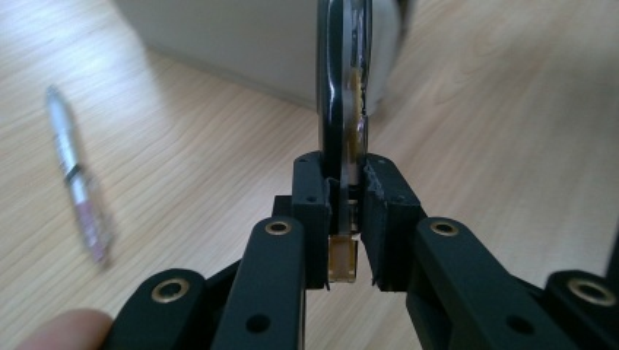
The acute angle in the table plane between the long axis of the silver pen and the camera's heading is 35 deg.
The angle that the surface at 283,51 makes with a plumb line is 9 deg.
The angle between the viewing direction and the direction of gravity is 33 deg.
